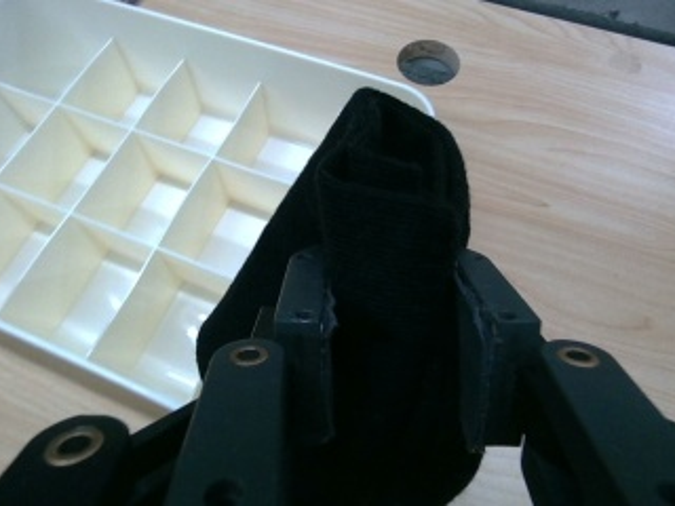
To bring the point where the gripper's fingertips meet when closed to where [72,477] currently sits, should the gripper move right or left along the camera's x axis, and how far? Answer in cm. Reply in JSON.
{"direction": "left", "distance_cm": 4.1}

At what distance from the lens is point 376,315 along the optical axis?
90mm

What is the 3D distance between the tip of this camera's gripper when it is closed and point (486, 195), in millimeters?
223

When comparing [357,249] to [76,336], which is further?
[76,336]

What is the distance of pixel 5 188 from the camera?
0.876 ft

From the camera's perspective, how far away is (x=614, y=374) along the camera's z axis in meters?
0.065

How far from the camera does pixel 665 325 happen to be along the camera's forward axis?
0.882ft

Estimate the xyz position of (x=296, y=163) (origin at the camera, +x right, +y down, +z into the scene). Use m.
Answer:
(-0.029, -0.063, 0.325)

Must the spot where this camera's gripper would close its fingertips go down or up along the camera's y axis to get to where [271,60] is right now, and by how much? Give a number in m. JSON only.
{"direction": "up", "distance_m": 0.125}

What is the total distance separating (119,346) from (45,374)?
66 mm

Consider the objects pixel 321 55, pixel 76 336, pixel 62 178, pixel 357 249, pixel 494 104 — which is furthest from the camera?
pixel 321 55

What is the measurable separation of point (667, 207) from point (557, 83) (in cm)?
12.3

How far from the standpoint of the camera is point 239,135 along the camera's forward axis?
0.963 feet

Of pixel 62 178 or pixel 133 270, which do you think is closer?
pixel 133 270

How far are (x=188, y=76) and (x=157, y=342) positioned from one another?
0.180m

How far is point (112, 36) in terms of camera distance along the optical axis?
314 mm

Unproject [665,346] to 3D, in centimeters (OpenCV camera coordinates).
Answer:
(19.3, 5.5, 26.3)

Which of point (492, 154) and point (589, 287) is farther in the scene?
point (492, 154)

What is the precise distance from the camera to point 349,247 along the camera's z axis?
0.088m

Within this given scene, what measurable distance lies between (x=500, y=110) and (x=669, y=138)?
121 mm

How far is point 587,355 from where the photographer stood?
0.228ft

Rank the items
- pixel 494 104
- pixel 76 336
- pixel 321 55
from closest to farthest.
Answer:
pixel 76 336, pixel 494 104, pixel 321 55

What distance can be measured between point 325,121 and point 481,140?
116 mm

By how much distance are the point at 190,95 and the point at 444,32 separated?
212 millimetres

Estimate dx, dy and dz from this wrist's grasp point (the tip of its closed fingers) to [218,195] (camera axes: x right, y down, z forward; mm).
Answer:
(-87, -46, 182)

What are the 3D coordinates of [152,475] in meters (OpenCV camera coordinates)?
(-0.025, 0.031, 0.063)

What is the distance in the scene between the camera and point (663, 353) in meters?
0.262
